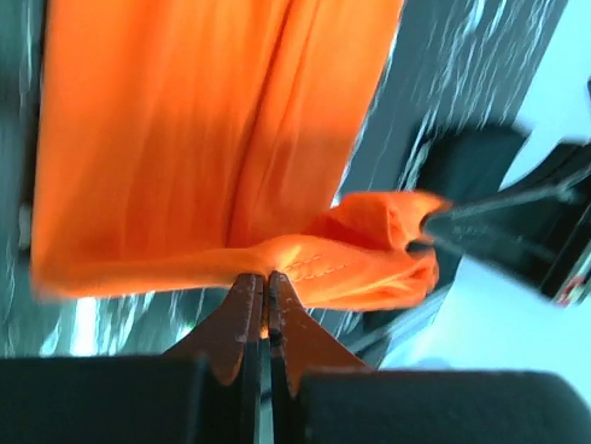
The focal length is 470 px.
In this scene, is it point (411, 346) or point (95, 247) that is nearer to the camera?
point (95, 247)

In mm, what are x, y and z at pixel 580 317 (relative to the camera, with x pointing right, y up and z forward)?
(406, -137, 683)

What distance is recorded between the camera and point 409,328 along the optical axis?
2.375 feet

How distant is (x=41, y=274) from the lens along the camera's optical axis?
0.199m

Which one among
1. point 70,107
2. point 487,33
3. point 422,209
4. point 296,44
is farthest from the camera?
point 487,33

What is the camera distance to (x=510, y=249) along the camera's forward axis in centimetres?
29.5

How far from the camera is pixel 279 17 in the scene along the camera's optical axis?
235mm

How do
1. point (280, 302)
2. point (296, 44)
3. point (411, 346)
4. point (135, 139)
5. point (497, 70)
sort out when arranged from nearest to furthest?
point (280, 302), point (135, 139), point (296, 44), point (497, 70), point (411, 346)

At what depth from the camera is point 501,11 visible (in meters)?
0.451

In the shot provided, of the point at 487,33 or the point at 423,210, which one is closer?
the point at 423,210

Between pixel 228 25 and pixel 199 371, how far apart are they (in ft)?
0.675

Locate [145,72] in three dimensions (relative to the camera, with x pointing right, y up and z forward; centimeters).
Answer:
(-6.3, 6.2, 19.3)

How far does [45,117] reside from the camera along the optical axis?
0.171m

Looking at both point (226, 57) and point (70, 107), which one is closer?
point (70, 107)

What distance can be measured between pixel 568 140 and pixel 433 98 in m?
0.135

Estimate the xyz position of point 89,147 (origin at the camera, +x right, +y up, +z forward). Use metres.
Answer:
(-0.085, 0.031, 0.190)

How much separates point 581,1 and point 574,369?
0.506 m

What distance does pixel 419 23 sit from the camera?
350 mm

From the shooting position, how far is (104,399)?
0.031 m

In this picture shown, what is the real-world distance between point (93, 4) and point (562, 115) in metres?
0.653

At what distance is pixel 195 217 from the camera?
0.260 meters

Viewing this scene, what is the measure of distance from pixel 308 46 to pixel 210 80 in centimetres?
6.7

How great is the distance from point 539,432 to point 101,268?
20.0cm
